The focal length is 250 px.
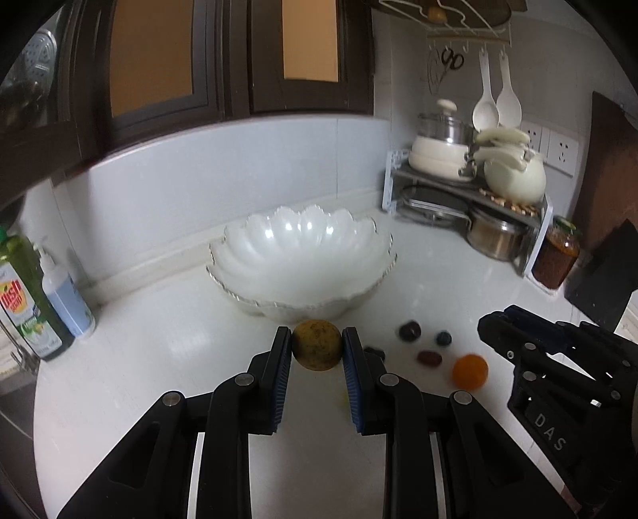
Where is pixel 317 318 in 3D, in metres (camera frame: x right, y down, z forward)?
(0.002, 0.057, 0.292)

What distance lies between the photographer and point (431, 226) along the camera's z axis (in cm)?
57.1

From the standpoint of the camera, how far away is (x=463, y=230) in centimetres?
55.8

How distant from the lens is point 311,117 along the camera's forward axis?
0.451 metres

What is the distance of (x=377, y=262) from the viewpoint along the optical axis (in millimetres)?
365

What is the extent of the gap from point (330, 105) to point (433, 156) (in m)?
0.276

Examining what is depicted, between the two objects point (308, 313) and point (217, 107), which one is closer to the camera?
point (308, 313)

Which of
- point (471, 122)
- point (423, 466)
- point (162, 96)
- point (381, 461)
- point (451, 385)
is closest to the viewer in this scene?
point (423, 466)

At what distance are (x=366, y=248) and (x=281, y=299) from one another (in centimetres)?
16.6

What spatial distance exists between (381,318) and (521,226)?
1.255ft

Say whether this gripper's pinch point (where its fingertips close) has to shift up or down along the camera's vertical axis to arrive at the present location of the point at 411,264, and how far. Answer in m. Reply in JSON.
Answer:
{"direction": "up", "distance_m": 0.048}

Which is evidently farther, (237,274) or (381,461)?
(237,274)

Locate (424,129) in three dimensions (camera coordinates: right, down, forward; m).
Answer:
(0.248, -0.324, 0.453)

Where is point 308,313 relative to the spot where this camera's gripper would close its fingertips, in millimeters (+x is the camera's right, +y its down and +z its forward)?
(-9, 13, 142)

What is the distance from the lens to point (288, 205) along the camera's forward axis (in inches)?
20.38

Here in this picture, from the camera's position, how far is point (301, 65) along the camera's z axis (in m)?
0.424

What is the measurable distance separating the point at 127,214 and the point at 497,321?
505 mm

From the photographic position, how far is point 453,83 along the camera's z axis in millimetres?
396

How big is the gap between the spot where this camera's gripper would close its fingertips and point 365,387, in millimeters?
59

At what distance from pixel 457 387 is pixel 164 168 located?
0.536 m

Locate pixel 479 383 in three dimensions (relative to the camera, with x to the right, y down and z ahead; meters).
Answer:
(0.182, 0.125, 0.209)

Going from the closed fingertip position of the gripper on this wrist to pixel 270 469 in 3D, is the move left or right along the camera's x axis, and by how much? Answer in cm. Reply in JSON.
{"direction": "left", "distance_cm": 4.2}

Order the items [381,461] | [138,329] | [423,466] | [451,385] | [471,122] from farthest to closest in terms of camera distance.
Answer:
[471,122], [138,329], [451,385], [381,461], [423,466]

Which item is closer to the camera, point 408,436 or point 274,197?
point 408,436

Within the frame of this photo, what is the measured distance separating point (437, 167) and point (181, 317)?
571 mm

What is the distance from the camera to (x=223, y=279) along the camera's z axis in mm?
339

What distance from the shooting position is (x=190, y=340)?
0.298 meters
